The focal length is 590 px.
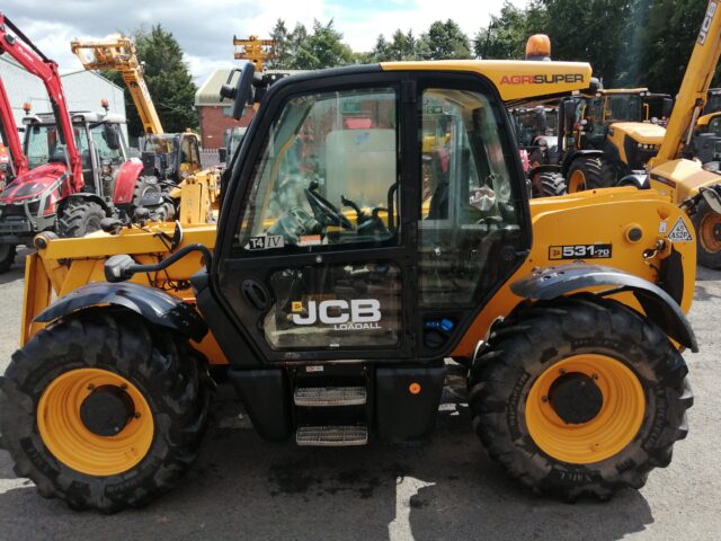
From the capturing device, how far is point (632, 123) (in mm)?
12242

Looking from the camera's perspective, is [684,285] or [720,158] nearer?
[684,285]

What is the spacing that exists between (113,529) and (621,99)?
13066 millimetres

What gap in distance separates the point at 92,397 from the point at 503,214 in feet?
7.83

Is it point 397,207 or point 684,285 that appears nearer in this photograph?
point 397,207

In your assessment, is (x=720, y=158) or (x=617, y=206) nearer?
(x=617, y=206)

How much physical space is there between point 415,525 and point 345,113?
6.95 feet

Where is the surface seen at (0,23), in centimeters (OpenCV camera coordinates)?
(-510, -350, 832)

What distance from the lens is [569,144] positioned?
13.0 meters

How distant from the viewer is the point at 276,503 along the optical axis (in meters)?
3.21

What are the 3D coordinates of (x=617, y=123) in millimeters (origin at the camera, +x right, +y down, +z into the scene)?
(5364, -3064, 12242)

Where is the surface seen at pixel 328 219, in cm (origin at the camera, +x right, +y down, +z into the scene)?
(-16, -26, 301)

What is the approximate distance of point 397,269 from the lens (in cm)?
302

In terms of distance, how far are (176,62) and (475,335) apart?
58.1 m

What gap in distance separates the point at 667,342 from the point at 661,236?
2.64 feet

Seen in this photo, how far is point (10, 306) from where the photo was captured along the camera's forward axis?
753cm

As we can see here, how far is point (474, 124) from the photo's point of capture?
305cm

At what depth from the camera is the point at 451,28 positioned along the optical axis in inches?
2312

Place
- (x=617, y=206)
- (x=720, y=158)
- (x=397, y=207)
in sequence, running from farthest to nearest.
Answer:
(x=720, y=158) → (x=617, y=206) → (x=397, y=207)

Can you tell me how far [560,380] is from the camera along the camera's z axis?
10.3 feet

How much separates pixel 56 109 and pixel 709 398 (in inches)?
384

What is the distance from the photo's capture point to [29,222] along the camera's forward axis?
9.13 m

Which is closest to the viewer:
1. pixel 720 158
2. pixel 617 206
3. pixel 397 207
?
pixel 397 207
